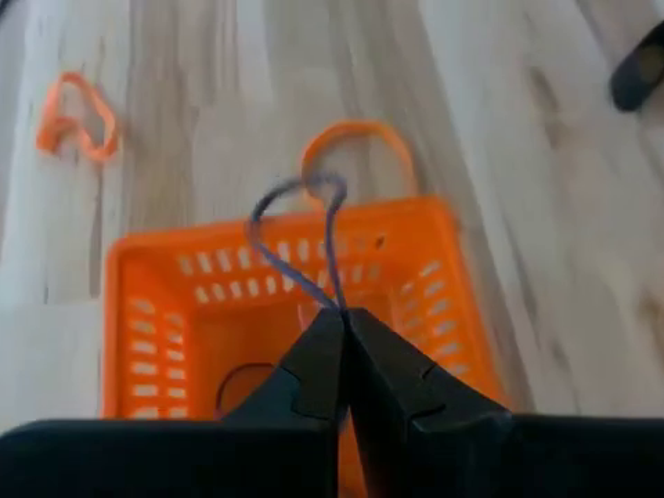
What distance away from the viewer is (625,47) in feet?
0.818

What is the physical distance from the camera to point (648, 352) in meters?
0.193

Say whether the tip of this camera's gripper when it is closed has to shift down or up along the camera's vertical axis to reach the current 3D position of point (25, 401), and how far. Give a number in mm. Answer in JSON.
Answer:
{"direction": "down", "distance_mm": 43}

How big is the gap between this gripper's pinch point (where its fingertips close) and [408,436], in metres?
0.050

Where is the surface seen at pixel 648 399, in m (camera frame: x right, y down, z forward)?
(0.127, 0.060, 0.186)

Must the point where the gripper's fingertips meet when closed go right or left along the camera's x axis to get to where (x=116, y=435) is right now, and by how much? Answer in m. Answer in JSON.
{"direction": "left", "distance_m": 0.020}

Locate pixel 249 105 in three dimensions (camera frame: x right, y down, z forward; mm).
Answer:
(-43, -74, 229)

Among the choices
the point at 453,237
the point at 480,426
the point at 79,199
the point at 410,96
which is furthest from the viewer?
the point at 410,96

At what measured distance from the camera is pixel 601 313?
198 millimetres

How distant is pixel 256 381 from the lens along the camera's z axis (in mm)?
178

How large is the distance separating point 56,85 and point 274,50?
116mm

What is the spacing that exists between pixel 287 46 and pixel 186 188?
99mm

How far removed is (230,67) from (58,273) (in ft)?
0.444

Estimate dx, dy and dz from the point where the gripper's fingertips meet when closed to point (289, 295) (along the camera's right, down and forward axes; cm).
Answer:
(-2.1, -0.1, 7.6)

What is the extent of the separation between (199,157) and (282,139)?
42 mm

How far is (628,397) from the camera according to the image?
18.6 centimetres

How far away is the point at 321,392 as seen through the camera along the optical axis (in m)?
0.065

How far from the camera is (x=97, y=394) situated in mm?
177

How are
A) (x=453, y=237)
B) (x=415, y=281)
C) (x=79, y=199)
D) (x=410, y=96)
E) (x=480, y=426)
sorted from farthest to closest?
(x=410, y=96) → (x=79, y=199) → (x=415, y=281) → (x=453, y=237) → (x=480, y=426)

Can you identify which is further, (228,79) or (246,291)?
(228,79)

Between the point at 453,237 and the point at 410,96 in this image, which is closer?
the point at 453,237

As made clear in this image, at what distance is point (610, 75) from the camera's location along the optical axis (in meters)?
0.243

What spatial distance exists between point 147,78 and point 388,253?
164mm

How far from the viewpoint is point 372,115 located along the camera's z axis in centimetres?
23.0

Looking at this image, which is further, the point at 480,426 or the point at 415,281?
the point at 415,281

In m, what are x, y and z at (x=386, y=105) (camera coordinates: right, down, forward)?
(0.028, -0.073, 0.232)

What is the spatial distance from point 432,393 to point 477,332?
0.247ft
